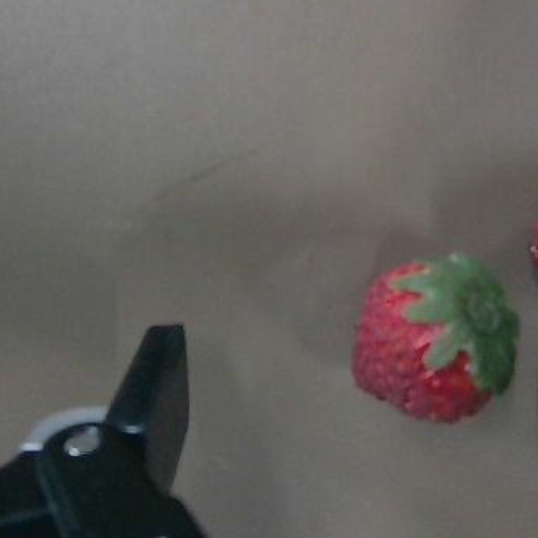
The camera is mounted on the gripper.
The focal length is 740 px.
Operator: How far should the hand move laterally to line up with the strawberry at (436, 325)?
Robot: Right 0.4 inches.
